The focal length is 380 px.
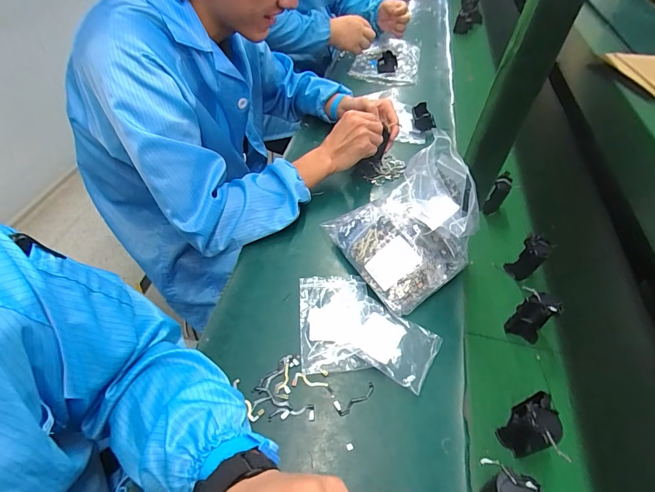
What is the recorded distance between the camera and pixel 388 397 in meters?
0.456

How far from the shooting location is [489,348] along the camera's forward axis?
519 millimetres

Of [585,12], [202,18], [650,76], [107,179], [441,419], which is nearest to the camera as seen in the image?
[441,419]

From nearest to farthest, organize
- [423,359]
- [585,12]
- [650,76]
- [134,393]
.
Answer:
[134,393] < [423,359] < [650,76] < [585,12]

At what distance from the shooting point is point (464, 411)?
0.449 meters

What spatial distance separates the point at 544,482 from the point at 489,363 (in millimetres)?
139

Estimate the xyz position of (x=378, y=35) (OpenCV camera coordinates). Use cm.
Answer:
(16.4, -68.2, 123.3)

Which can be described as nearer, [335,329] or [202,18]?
[335,329]

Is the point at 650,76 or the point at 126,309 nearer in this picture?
the point at 126,309

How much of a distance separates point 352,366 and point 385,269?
0.143m

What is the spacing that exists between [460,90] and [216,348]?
1.003 meters

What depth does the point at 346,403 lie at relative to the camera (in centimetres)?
44.9

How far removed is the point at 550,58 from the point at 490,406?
0.398 metres

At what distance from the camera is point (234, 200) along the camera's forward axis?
61.2cm

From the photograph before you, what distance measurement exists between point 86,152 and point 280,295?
1.454 feet

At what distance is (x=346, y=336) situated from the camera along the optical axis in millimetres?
499

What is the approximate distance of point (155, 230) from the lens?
31.19 inches

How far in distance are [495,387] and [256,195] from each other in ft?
1.430

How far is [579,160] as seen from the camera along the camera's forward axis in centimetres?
88.2

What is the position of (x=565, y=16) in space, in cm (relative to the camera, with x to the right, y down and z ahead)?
(23.0, -22.1, 36.7)

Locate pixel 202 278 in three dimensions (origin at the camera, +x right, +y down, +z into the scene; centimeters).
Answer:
(-27.1, 7.1, 82.5)

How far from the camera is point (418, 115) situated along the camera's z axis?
870 millimetres

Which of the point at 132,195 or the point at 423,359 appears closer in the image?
the point at 423,359
